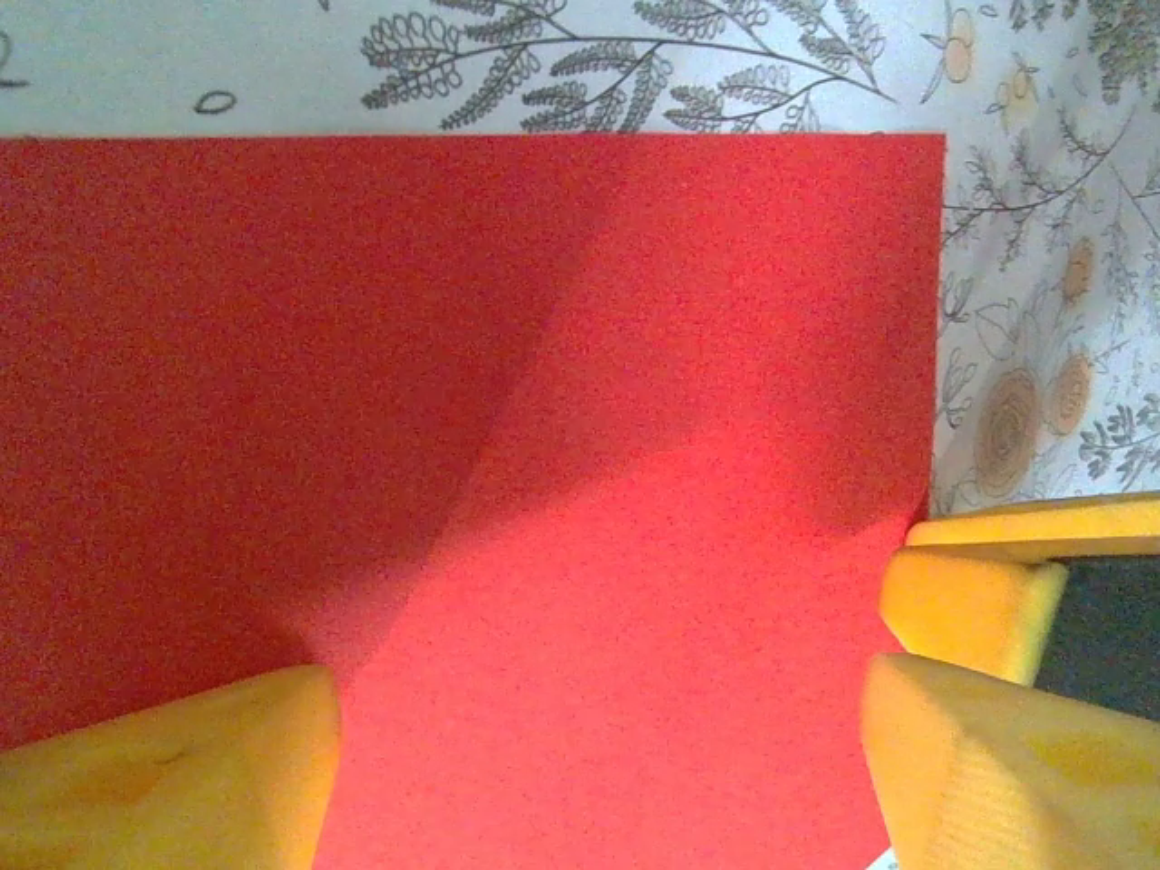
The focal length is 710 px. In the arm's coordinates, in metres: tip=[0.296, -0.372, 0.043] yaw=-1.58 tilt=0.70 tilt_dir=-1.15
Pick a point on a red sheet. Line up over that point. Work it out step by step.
Red sheet: pixel (586, 394)
Going straight down, the gripper lands at: (510, 633)
Gap right in the image ≈ 0.015 m
Gap up in the image ≈ 0.037 m
Image right, in the arm's axes = (cos(yaw), sin(yaw)) = (cos(-1.58), sin(-1.58)) = (-0.009, -1.000)
Image up, in the arm's axes = (-sin(yaw), cos(yaw)) = (1.000, -0.009)
Move = gap right × image right + gap up × image up = 0.015 × (-0.009, -1.000) + 0.037 × (1.000, -0.009) = (0.037, -0.015) m
New position = tip + move = (0.296, -0.372) + (0.037, -0.015) = (0.333, -0.387) m
Distance to move = √(0.037² + (-0.015)²) = 0.040 m
Already lined up (within 0.02 m)? 0.040 ≥ 0.02, so no
